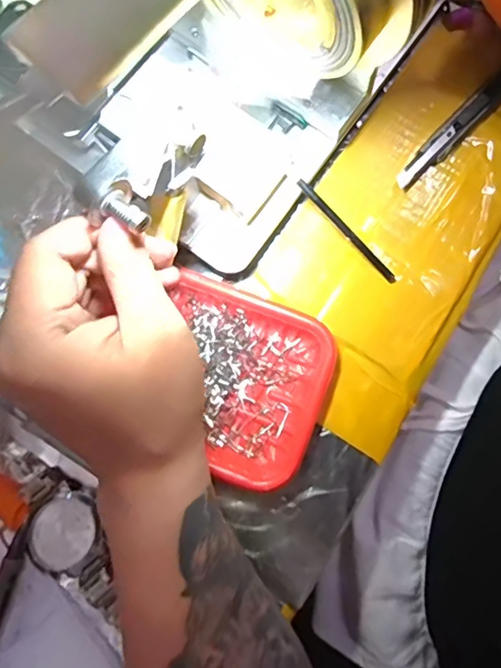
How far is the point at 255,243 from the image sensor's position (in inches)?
12.71

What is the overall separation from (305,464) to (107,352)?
0.523 ft

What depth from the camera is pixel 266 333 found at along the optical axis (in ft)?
1.07

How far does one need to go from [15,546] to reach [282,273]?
0.715 feet

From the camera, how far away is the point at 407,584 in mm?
389

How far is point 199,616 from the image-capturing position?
9.79 inches

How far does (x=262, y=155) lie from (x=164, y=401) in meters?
0.16

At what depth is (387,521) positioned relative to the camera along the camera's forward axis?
0.37 metres

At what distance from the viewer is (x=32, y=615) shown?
0.34 m

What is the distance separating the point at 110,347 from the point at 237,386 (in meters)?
0.12

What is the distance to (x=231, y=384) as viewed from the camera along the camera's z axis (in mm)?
324

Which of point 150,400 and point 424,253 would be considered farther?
point 424,253

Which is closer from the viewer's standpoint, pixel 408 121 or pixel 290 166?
pixel 290 166

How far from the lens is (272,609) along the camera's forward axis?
289 mm

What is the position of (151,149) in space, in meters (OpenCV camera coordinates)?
(-0.042, -0.081, 0.209)

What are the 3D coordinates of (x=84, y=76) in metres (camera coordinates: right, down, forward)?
(-0.039, -0.061, 0.113)

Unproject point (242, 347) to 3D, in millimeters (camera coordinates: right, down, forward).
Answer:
(-3, 5, 325)

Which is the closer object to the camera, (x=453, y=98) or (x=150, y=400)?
(x=150, y=400)

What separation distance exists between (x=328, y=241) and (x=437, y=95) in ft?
0.48

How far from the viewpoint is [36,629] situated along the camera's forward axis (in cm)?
34.2

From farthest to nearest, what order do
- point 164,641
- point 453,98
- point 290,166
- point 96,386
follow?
1. point 453,98
2. point 290,166
3. point 164,641
4. point 96,386

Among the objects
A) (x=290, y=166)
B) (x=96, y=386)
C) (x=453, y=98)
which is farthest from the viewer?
(x=453, y=98)

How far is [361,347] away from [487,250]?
11.2 cm
